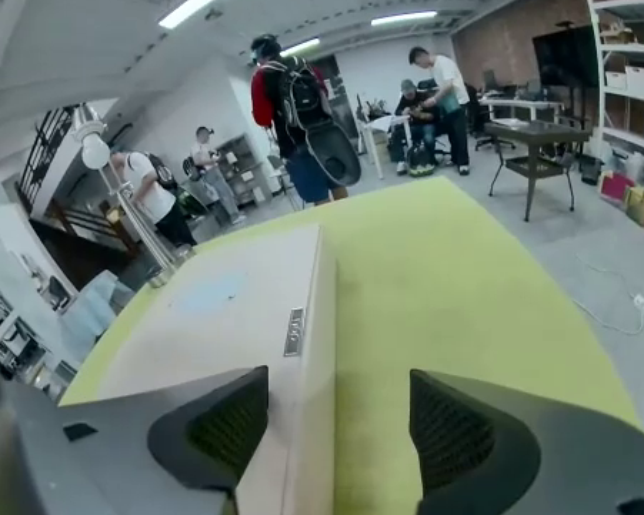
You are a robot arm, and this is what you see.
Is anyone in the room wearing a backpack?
Yes, someone is.
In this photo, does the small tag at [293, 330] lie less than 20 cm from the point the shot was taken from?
yes
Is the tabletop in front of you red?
No, it's yellow-green.
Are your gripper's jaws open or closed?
Your gripper's jaws are open, with a gap between them.
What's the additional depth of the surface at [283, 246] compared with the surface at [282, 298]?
approximately 7.4 cm
